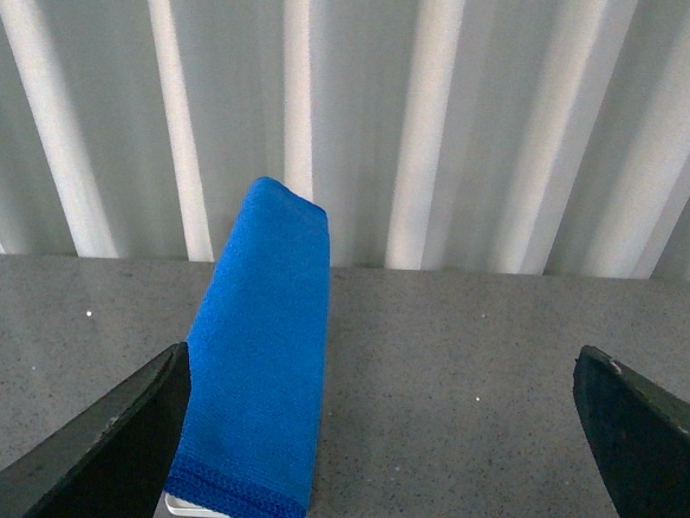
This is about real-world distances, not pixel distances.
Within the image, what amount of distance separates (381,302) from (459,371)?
14.4cm

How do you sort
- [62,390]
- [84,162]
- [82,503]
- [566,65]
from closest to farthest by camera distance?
1. [82,503]
2. [62,390]
3. [566,65]
4. [84,162]

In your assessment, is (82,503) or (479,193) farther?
(479,193)

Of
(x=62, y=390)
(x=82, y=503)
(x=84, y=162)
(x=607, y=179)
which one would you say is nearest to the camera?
(x=82, y=503)

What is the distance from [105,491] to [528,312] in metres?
0.600

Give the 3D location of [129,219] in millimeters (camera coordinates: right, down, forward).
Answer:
(-304, -56, 656)

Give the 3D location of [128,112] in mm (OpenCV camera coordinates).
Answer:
(-271, -182, 583)

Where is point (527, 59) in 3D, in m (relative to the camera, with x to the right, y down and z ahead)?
(0.210, -0.230, 0.548)

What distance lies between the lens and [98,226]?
63.5 centimetres

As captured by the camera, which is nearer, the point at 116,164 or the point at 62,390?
the point at 62,390

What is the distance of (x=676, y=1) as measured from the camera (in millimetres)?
511

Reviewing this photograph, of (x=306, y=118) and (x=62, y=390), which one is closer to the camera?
(x=62, y=390)

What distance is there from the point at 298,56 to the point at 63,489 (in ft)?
1.721

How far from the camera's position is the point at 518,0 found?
20.16 inches

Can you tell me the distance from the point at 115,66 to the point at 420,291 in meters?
0.468

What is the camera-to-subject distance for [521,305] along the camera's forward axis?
24.28 inches

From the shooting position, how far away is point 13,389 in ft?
1.484

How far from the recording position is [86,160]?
1.907 feet

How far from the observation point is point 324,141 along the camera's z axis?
1.889 feet

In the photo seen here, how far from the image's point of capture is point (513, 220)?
651 mm

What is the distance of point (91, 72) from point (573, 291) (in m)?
0.675

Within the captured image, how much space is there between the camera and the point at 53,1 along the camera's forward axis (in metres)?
0.485

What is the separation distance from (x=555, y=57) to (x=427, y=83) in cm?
14.8
